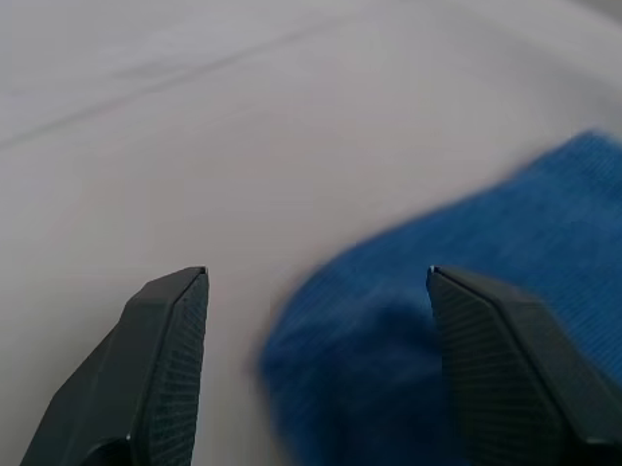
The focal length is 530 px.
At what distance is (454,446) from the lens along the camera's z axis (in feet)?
0.281

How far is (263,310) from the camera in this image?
4.08 inches

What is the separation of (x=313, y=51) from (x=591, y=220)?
99 mm

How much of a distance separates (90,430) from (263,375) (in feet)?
0.135

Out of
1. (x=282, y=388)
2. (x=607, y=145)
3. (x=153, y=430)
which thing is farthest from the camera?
(x=607, y=145)

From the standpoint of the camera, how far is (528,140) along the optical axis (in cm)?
16.6

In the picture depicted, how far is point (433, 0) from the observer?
8.63 inches

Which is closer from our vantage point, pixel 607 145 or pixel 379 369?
pixel 379 369

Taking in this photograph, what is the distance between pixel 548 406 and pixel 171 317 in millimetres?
51

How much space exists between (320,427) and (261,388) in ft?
0.040

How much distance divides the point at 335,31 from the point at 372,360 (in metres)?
0.130

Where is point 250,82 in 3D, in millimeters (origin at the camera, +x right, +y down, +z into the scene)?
(-19, -46, 162)

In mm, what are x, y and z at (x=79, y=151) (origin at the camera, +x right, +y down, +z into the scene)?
(-58, -21, 129)

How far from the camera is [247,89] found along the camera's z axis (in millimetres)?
159

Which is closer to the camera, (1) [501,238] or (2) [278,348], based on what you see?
(2) [278,348]

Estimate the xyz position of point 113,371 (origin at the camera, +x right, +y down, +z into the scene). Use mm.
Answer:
(-25, 17, 64)

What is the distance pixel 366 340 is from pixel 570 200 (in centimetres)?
8.0

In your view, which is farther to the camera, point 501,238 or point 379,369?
point 501,238

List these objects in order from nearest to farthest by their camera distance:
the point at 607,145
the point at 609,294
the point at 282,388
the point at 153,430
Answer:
the point at 153,430
the point at 282,388
the point at 609,294
the point at 607,145

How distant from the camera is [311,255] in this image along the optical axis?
0.117 meters

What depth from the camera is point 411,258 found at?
0.123m

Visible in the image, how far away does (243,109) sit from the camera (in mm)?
153

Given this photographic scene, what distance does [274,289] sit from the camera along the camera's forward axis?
108 mm
